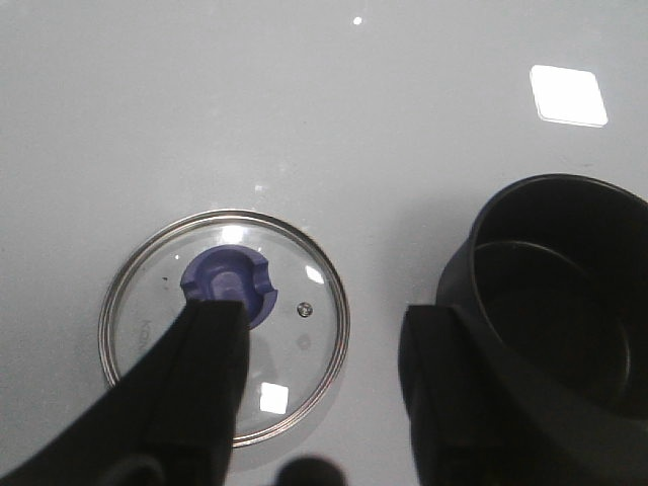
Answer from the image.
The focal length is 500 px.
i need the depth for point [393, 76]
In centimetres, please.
50.6
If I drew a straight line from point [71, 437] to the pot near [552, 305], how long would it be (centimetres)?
38.9
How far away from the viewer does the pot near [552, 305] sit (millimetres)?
394
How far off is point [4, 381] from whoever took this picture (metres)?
0.316
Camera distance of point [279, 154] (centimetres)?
43.6
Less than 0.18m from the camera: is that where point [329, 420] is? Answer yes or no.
no
